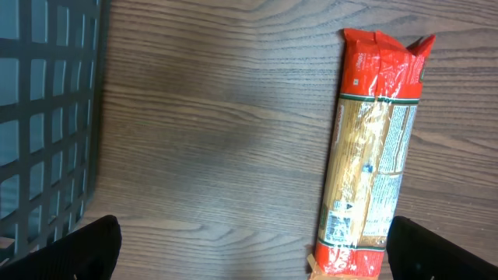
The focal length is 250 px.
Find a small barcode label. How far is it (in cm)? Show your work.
Pixel: (338, 232)
Opposite edges: (326, 226), (350, 229)
Size in pixels = √((350 - 326)² + (229 - 226)²) = 24 px
Physical size ≈ 2.7 cm
Depth = focal length · physical size / size in pixels = 250 · 2.7 / 24 = 28.1 cm
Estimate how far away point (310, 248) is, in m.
0.339
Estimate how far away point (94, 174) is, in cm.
30.1
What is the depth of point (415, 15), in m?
0.264
